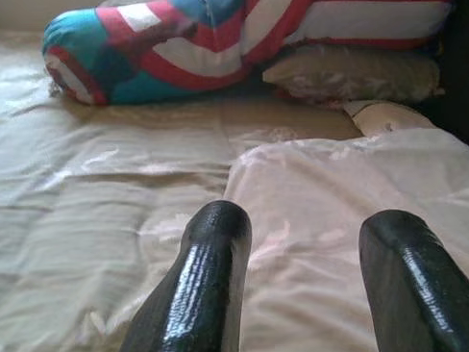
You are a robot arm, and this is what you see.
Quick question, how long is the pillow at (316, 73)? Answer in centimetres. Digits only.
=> 41.7
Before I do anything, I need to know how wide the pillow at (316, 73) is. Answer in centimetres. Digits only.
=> 11.2
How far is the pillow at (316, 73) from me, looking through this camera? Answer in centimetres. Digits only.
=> 85.0
